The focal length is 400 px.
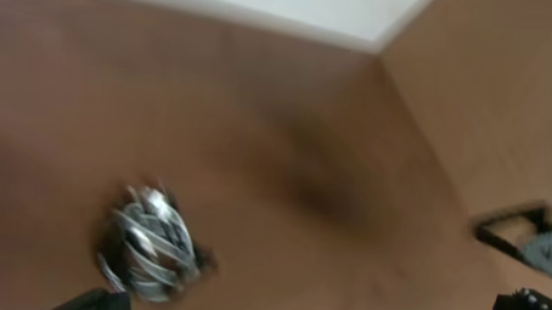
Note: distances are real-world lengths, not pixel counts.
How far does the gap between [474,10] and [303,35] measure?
407 millimetres

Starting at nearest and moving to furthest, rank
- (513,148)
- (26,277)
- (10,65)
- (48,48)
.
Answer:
(26,277) → (10,65) → (48,48) → (513,148)

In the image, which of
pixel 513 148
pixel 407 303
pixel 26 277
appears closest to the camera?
pixel 26 277

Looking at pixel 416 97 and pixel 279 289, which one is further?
pixel 416 97

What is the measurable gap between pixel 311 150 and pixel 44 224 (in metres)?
0.41

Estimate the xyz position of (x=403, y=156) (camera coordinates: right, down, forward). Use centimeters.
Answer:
(29.0, 0.3, 87.7)

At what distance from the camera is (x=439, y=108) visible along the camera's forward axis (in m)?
0.96

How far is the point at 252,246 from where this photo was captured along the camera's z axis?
50.0cm

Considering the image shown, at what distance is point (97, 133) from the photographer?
45.6 cm

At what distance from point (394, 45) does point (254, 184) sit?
0.68 m

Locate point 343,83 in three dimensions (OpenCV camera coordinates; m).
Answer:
(0.152, -0.159, 0.877)

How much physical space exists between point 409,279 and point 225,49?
503 mm

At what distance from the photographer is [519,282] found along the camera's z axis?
86.6 cm

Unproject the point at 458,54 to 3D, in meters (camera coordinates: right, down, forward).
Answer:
(0.440, -0.243, 0.919)

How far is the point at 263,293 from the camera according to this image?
471 millimetres

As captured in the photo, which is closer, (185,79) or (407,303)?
(185,79)

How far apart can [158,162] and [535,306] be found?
451mm

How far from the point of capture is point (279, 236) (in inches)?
21.05

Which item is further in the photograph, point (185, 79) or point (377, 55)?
point (377, 55)

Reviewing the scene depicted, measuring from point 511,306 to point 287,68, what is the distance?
2.352 ft

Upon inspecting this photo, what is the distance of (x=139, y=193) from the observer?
44.6 cm

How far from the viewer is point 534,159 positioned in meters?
0.82

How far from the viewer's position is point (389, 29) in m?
1.03
